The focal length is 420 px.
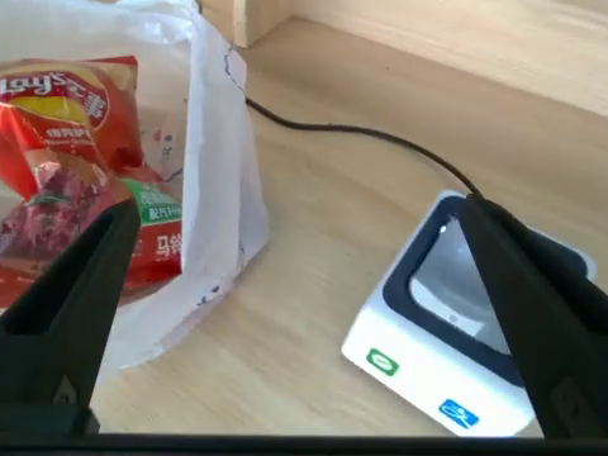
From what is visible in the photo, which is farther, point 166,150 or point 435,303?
point 166,150

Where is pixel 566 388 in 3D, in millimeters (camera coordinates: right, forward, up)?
(49, 80, -30)

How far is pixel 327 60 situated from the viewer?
1.557 feet

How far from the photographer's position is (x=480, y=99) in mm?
447

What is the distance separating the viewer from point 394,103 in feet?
1.42

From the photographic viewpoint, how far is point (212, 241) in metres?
0.22

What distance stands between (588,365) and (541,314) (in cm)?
1.4

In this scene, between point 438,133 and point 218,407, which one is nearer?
point 218,407

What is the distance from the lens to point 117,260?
0.10 metres

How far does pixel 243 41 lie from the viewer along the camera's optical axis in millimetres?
475

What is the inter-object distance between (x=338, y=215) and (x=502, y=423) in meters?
0.18

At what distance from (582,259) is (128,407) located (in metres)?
0.27

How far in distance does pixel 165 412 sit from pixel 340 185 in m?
0.22

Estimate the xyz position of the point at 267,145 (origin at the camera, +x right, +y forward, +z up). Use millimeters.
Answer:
(-34, 380, 77)

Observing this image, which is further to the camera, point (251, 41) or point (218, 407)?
point (251, 41)

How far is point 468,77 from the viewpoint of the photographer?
46.8 centimetres

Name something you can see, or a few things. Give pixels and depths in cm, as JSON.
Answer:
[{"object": "scanner", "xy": [464, 316], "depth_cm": 22.4}, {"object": "chips", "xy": [34, 165], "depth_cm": 19.6}, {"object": "bag", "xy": [217, 151], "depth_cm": 23.5}]

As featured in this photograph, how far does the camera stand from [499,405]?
206 mm
